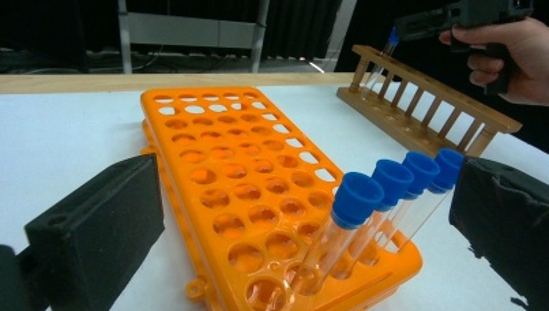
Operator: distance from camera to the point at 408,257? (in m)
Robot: Somewhere near 0.178 m.
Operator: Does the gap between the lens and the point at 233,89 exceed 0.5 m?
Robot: no
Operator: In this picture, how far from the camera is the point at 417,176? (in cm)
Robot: About 13.2 cm from the camera.
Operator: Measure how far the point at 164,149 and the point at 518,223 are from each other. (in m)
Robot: Estimated: 0.202 m.
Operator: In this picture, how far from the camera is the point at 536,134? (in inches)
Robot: Roughly 35.0 in from the viewpoint.
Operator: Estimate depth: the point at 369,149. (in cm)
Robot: The depth is 37.4 cm.
